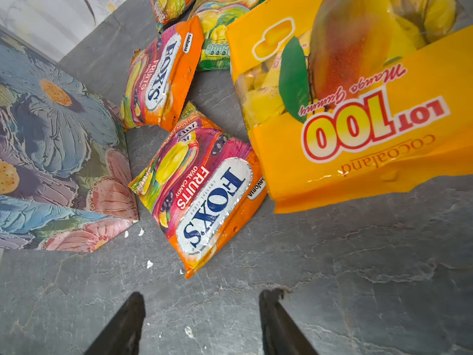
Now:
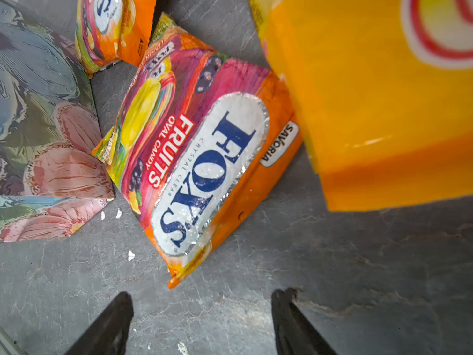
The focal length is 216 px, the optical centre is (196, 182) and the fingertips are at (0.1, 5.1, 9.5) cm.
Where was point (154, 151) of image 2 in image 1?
[182, 186]
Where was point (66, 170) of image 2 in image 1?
[110, 196]
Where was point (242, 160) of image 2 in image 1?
[237, 195]
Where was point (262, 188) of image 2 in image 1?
[248, 213]
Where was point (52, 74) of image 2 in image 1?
[104, 128]
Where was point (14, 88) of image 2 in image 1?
[85, 138]
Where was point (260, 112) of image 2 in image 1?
[248, 169]
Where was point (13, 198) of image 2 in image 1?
[77, 211]
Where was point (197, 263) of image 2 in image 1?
[206, 260]
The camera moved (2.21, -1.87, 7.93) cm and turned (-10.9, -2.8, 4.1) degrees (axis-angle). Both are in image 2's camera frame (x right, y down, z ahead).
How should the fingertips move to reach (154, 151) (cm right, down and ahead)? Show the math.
Match in image 1: (182, 186)
Lens distortion: small
Without the rotation = (182, 186) rotated by (10.9, 2.8, -4.1) degrees = (191, 145)
Disparity in x = 191 − 154 = 37 px
Pixels from centre = 191 − 196 = -5 px
Depth = (focal length × move right − pixels from centre × move ahead) ÷ disparity = (216 × 2.21 − (-5) × 7.93) ÷ 37 = (477.36 − (-39.65)) ÷ 37 = 517.01 ÷ 37 = 14.0 cm
Right of the camera = (x − centre x) × depth ÷ focal length = (154 − 196) × 14.0 ÷ 216 = -2.7 cm
Down from the camera = (y − centre y) × depth ÷ focal length = (151 − 182) × 14.0 ÷ 216 = -2.0 cm
From the fingertips = (right, down, depth) − fingertips = (-2.7, -2.0, 14.0) − (0.1, 5.1, 9.5) = (-2.8, -7.1, 4.5) cm
Would closing now pinch that exact spot? no
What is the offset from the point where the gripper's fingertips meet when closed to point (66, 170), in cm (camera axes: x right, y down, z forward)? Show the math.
Match in image 1: (110, 196)
Lens distortion: small
Without the rotation = (110, 196) rotated by (10.9, 2.8, -4.1) degrees = (122, 161)
Disparity in x = 122 − 66 = 56 px
Pixels from centre = 122 − 196 = -74 px
Depth = (focal length × move right − pixels from centre × move ahead) ÷ disparity = (216 × 2.21 − (-74) × 7.93) ÷ 56 = (477.36 − (-586.82)) ÷ 56 = 1064.18 ÷ 56 = 19.0 cm
Right of the camera = (x − centre x) × depth ÷ focal length = (66 − 196) × 19.0 ÷ 216 = -11.4 cm
Down from the camera = (y − centre y) × depth ÷ focal length = (170 − 182) × 19.0 ÷ 216 = -1.1 cm
From the fingertips = (right, down, depth) − fingertips = (-11.4, -1.1, 19.0) − (0.1, 5.1, 9.5) = (-11.5, -6.2, 9.5) cm
Would closing now pinch that exact spot? no
